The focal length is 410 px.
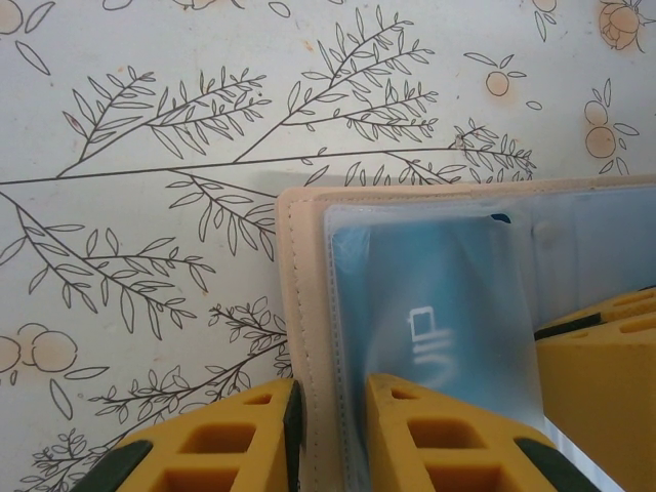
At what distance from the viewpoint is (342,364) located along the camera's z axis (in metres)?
0.096

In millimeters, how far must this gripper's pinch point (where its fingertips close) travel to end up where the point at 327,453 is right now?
15

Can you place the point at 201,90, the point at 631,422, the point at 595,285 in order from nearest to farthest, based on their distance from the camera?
the point at 631,422 → the point at 201,90 → the point at 595,285

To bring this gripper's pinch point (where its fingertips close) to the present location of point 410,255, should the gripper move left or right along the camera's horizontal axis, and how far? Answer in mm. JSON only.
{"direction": "right", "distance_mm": 20}

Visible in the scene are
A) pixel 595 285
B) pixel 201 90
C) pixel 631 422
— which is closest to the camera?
pixel 631 422

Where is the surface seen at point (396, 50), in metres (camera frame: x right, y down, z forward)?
(0.021, -0.057, 0.117)

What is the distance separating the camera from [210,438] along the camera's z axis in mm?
72

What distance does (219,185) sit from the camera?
0.102 meters

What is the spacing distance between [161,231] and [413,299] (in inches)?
2.53

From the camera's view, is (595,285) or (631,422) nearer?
(631,422)

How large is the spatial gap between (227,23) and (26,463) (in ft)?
0.375

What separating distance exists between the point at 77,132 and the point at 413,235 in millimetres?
85

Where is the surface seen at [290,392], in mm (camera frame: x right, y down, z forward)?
(-7, 31, 85)

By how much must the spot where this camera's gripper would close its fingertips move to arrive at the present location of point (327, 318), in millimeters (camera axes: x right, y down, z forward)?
(-1, -18, 3)

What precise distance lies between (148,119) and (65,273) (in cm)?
4.1

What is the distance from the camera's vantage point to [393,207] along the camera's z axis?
10.4cm

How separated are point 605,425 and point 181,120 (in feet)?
0.387

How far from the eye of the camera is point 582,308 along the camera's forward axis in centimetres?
12.2

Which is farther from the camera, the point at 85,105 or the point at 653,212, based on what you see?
the point at 653,212

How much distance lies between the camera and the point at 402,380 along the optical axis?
0.087 m

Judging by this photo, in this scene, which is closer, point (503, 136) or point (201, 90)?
point (201, 90)

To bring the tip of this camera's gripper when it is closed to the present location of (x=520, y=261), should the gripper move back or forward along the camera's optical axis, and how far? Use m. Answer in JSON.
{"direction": "forward", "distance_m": 0.022}

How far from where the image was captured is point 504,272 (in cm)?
11.1

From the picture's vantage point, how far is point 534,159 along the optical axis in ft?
0.418

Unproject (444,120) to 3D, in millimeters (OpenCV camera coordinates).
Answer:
(36, -37, 120)

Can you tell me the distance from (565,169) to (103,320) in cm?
14.2

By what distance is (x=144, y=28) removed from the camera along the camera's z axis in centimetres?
9.9
